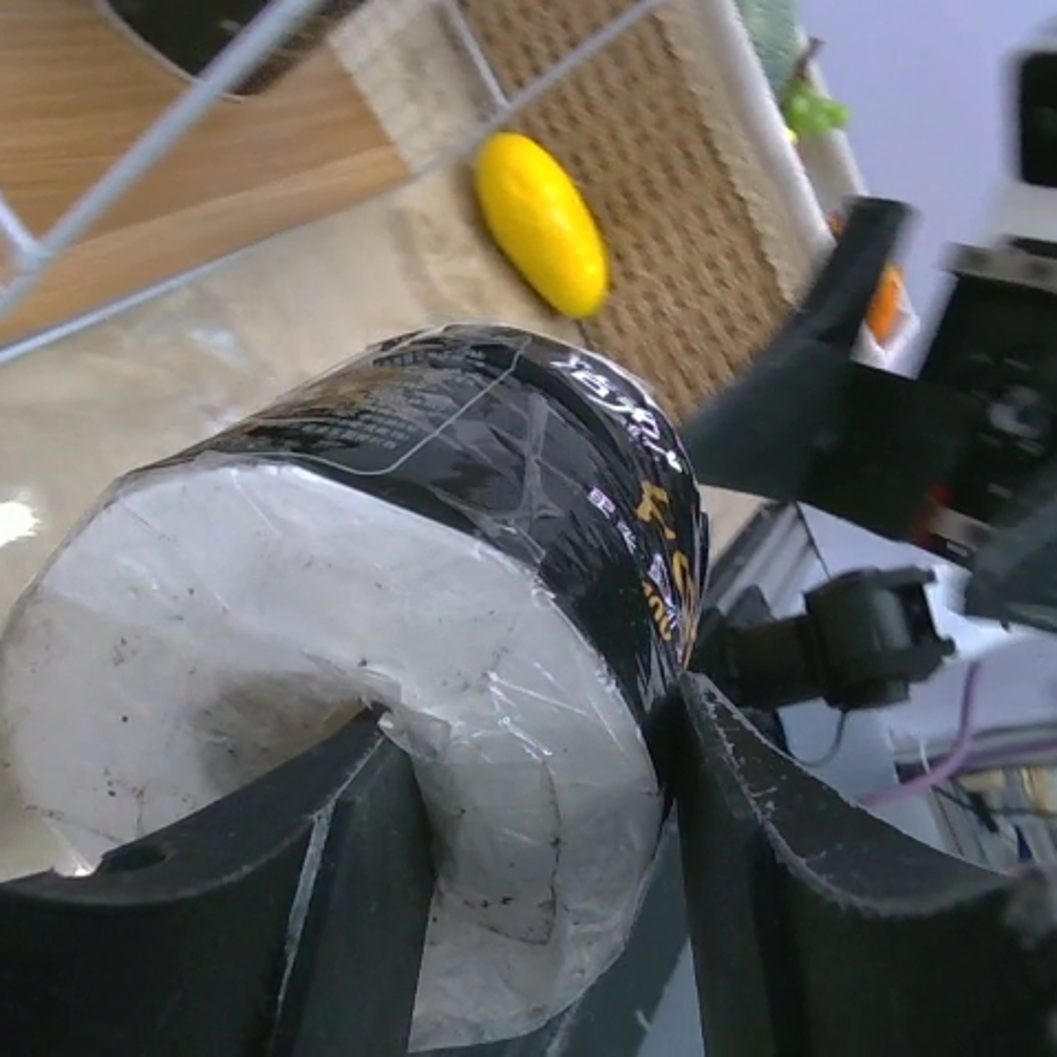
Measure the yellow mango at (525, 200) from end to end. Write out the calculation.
Actual size ≈ 11.7 cm
Edge pixels: (485, 146), (601, 301)
Size in pixels = √((601 - 485)² + (301 - 146)²) = 194 px
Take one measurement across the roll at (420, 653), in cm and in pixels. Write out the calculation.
Actual size ≈ 8.0 cm
Edge pixels: (120, 482), (660, 790)
Size in pixels = √((660 - 120)² + (790 - 482)²) = 622 px
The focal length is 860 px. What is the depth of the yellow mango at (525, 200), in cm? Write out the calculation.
Depth = focal length · actual size / size in pixels = 860 · 11.7 / 194 = 51.9 cm
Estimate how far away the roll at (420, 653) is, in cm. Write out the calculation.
Depth = focal length · actual size / size in pixels = 860 · 8.0 / 622 = 11.1 cm
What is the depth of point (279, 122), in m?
0.393
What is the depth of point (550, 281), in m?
0.547
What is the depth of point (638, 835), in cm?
11.9
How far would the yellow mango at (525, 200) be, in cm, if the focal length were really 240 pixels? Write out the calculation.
Depth = focal length · actual size / size in pixels = 240 · 11.7 / 194 = 14.5 cm
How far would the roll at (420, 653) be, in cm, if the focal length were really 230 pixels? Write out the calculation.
Depth = focal length · actual size / size in pixels = 230 · 8.0 / 622 = 3.0 cm
